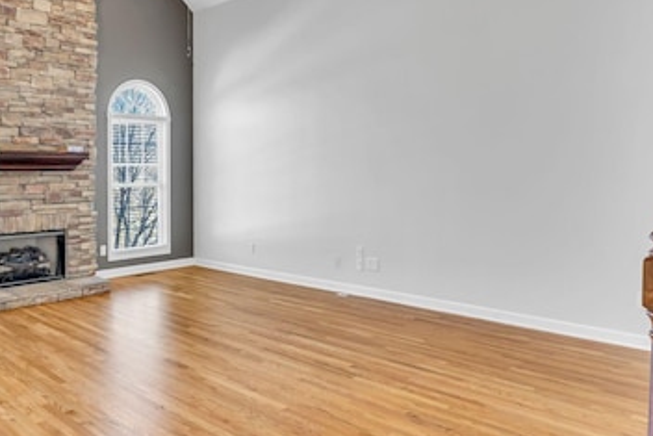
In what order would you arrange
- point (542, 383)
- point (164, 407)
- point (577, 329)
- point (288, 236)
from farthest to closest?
1. point (288, 236)
2. point (577, 329)
3. point (542, 383)
4. point (164, 407)

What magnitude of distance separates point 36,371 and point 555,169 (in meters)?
4.17

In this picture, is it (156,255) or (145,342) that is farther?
(156,255)

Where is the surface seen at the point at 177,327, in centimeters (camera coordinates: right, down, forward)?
(-128, 93, 484)

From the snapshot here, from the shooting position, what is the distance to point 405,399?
356 centimetres

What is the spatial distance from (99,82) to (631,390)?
5.95 metres

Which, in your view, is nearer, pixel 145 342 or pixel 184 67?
pixel 145 342

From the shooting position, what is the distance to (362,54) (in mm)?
6000

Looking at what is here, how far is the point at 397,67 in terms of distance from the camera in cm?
577

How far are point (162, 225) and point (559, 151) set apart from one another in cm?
482

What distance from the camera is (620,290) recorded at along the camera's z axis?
476cm

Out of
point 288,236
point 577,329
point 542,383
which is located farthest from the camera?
point 288,236

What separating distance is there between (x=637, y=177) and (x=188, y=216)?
17.1 feet

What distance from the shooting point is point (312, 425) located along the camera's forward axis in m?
3.13

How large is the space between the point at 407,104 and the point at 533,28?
1244 mm

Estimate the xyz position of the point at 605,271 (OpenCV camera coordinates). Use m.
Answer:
(2.02, 0.38, 4.81)

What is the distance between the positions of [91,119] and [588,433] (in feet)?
17.7

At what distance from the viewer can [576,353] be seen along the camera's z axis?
455 cm

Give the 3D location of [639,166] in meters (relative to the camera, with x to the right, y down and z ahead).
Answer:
(2.19, -0.39, 4.63)

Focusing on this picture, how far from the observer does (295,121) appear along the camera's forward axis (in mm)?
6627

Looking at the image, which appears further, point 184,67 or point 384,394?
point 184,67

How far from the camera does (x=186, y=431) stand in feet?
9.72

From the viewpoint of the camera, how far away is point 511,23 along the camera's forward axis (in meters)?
5.11
